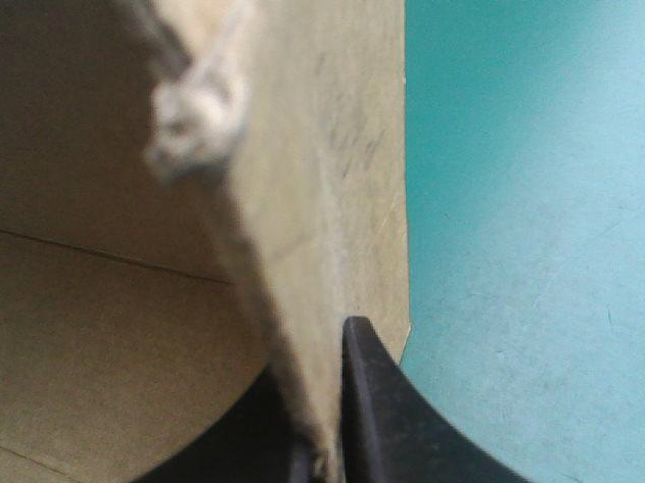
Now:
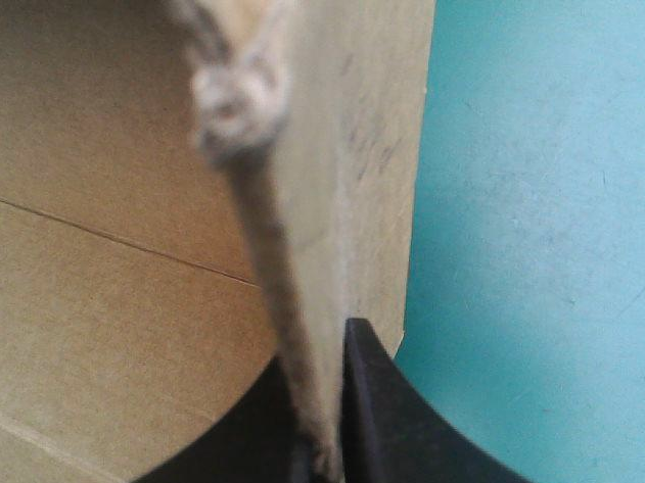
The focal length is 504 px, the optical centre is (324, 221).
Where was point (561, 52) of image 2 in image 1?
[548, 157]
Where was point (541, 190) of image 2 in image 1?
[527, 300]
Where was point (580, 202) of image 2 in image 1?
[576, 320]
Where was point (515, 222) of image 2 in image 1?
[495, 336]
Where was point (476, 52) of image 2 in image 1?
[455, 147]
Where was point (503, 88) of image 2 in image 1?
[483, 185]
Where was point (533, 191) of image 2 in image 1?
[517, 300]
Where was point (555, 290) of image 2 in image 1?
[548, 435]
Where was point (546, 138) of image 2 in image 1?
[532, 241]
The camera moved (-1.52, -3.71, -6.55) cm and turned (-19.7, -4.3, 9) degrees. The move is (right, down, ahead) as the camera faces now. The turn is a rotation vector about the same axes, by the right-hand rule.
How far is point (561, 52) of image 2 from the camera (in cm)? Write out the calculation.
Same point in image 1: (548, 157)
Lens distortion: small
Without the rotation = (548, 157) rotated by (19.7, 4.3, -9) degrees = (598, -87)
Disparity in y = -87 - 52 = -139 px
Pixels from centre = -87 - 221 = -308 px
Depth = (focal length × move down - pixels from centre × move ahead) / disparity = (504 × (-3.71) - (-308) × (-6.55)) / (-139) = (-1869.84 - 2017.4) / (-139) = -3887.24 / (-139) = 28.0 cm
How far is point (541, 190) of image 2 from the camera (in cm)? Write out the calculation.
Same point in image 1: (527, 300)
Lens distortion: small
Without the rotation = (527, 300) rotated by (19.7, 4.3, -9) degrees = (573, 87)
Disparity in y = 87 - 190 = -103 px
Pixels from centre = 87 - 221 = -134 px
Depth = (focal length × move down - pixels from centre × move ahead) / disparity = (504 × (-3.71) - (-134) × (-6.55)) / (-103) = (-1869.84 - 877.7) / (-103) = -2747.54 / (-103) = 26.7 cm
